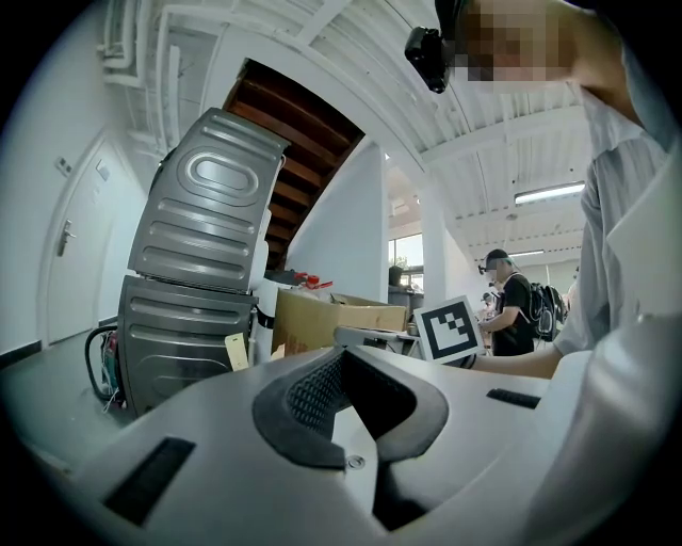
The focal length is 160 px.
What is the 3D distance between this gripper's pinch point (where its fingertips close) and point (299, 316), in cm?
64.1

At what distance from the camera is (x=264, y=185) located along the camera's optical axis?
0.66m

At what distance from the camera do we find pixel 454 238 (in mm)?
3295

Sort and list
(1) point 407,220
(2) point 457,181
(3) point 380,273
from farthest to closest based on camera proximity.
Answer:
(1) point 407,220, (2) point 457,181, (3) point 380,273

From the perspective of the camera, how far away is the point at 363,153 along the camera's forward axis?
1554 millimetres

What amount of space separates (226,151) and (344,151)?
53.74 inches

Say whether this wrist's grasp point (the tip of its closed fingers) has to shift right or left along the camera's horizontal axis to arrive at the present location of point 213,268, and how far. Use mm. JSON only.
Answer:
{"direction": "left", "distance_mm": 495}

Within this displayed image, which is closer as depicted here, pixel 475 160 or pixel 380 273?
pixel 380 273

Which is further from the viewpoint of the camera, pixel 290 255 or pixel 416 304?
pixel 290 255

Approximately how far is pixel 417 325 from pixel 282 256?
253.6 cm

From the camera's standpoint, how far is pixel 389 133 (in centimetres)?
122.1

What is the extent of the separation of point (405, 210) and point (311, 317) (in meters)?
3.48

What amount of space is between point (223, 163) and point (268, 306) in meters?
1.05

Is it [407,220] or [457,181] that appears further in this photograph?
[407,220]

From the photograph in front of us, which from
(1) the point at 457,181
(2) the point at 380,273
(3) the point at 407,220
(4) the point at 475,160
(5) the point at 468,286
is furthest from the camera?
(5) the point at 468,286

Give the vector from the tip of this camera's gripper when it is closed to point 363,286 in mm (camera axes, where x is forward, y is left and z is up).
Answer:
(1123, -152, -72)

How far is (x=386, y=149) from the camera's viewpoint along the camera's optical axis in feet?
4.64

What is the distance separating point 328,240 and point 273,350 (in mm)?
1194

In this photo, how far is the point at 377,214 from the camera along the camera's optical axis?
1.26m

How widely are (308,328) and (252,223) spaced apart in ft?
1.67

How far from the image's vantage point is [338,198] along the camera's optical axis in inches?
68.39

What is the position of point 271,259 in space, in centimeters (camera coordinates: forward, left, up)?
(245.1, 115.6, 16.9)

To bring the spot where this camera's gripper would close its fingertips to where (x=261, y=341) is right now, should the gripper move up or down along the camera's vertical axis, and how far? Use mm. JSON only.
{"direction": "down", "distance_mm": 534}

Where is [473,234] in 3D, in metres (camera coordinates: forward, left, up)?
(3.326, -3.250, 0.902)

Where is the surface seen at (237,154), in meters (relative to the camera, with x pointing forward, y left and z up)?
(0.561, 0.485, 0.531)

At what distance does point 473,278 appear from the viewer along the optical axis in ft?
15.16

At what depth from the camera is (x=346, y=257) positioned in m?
1.44
